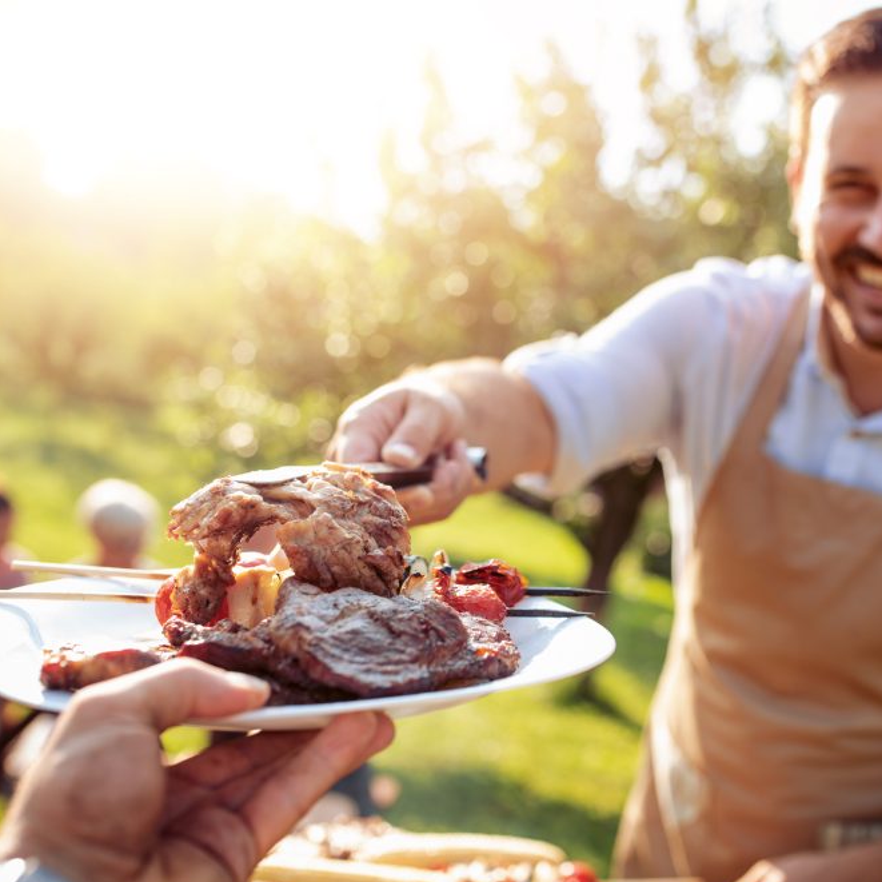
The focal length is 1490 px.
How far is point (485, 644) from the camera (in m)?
0.717
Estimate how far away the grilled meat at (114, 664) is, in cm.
68.2
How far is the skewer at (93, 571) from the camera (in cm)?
80.6
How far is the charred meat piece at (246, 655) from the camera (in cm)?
70.9
